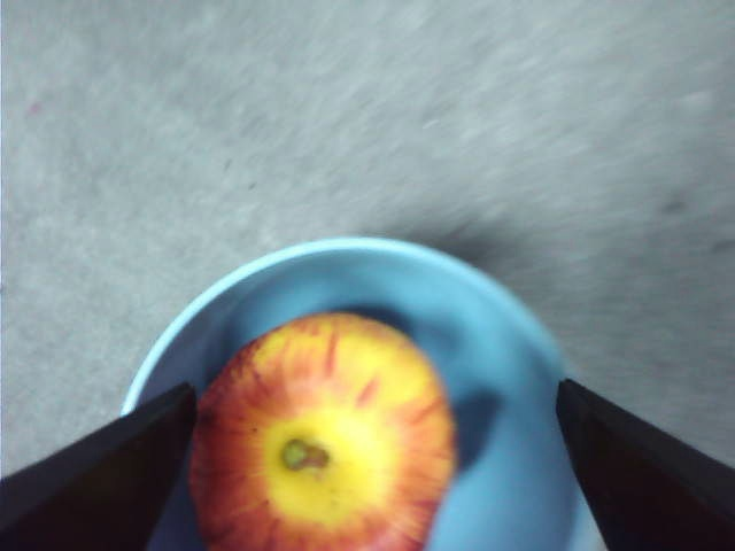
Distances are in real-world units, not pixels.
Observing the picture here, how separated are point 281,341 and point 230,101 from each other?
11.2 centimetres

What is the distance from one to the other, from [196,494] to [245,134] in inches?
5.06

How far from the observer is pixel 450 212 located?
0.632 ft

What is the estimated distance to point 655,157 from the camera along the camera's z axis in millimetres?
194

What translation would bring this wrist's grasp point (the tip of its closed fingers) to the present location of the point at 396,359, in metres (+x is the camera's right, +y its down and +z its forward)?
(0.004, -0.009, 0.003)

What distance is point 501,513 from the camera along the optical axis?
156 millimetres

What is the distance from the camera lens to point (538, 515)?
0.142 metres

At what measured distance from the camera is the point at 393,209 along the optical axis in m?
0.193

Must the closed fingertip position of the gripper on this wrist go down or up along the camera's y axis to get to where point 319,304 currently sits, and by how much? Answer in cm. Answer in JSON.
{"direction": "up", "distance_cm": 2.0}

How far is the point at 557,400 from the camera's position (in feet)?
0.404

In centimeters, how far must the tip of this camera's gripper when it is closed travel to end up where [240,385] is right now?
3.3

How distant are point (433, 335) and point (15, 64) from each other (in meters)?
0.190

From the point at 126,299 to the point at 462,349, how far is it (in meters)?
0.122

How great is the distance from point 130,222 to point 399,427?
132mm

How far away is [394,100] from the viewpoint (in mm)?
197

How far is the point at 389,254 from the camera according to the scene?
0.137 metres

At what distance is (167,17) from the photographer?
20.0cm

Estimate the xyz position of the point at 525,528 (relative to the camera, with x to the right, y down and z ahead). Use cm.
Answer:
(4.1, 7.1, 14.5)

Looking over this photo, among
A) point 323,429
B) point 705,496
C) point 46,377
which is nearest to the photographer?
point 705,496

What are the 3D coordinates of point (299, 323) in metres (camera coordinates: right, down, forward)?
(-0.020, 0.013, 0.133)

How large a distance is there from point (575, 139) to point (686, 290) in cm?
6.8

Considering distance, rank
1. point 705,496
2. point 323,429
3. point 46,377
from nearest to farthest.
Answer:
1. point 705,496
2. point 323,429
3. point 46,377

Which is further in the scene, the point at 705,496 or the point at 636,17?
the point at 636,17

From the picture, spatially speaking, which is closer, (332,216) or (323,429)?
(323,429)

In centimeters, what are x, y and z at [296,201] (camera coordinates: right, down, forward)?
(-3.0, -2.7, 19.3)

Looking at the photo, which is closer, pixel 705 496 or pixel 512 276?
pixel 705 496

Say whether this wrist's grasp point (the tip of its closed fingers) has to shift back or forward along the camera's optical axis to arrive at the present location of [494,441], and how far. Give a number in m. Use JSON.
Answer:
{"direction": "forward", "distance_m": 0.044}
